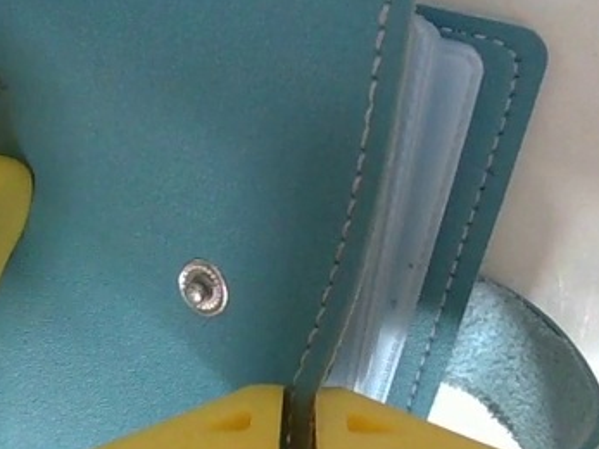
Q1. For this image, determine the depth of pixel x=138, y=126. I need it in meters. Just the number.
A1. 0.094

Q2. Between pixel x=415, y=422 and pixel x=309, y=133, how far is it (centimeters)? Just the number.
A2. 3.7

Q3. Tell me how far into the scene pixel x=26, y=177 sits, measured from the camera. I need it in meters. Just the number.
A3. 0.103

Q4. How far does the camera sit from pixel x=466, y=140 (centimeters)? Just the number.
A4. 9.8

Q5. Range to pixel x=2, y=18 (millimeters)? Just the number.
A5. 92

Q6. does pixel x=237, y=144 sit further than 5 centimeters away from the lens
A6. Yes.

